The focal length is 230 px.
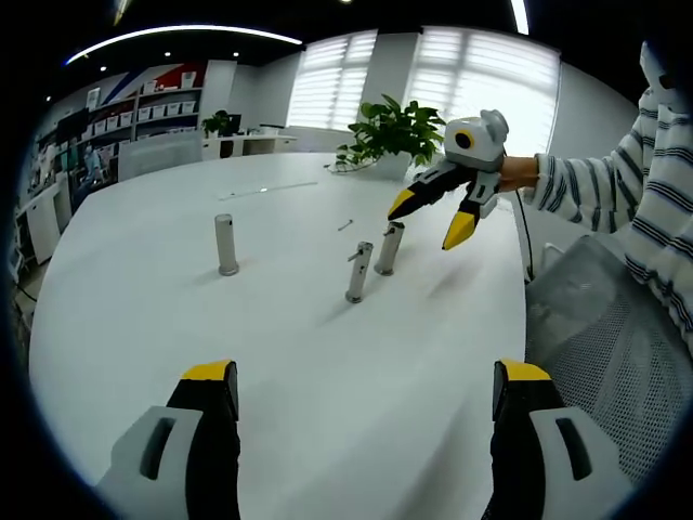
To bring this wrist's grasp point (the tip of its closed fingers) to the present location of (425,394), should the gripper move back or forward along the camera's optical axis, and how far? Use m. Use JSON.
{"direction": "forward", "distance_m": 0.037}

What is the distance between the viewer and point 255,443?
0.097 meters

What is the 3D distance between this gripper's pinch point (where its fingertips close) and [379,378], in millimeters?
55

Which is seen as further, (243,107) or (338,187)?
(243,107)

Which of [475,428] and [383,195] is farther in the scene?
[383,195]

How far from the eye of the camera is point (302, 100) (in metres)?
3.129

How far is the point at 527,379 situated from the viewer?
0.073 meters

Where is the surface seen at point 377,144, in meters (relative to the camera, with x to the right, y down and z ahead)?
(0.062, -0.458, 0.790)

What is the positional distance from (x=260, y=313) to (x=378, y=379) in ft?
0.385

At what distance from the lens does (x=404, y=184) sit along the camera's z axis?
849 mm

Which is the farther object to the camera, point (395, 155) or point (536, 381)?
point (395, 155)

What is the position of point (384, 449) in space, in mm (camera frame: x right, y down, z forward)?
(15, 119, 112)

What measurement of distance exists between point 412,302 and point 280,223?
239mm

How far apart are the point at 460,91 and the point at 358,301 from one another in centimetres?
267.1

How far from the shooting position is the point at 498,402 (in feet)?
0.244

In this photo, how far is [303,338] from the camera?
0.179m

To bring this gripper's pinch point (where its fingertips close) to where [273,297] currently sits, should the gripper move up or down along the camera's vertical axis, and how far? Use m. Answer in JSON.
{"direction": "up", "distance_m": 0.026}

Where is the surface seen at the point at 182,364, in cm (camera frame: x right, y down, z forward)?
(-13.6, 7.6, 12.3)

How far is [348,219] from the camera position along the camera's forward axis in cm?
41.5

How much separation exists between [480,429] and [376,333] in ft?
0.419

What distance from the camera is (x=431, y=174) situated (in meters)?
0.283

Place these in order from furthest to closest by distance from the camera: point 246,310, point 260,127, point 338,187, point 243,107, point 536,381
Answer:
point 243,107 → point 260,127 → point 338,187 → point 246,310 → point 536,381

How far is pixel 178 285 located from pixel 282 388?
0.529 ft

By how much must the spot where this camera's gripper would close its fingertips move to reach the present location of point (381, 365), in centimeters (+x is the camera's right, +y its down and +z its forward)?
(1.3, 2.3, 5.6)

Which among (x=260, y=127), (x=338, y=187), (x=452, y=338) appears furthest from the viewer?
(x=260, y=127)

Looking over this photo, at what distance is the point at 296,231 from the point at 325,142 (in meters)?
3.353

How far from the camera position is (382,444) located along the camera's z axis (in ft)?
0.376
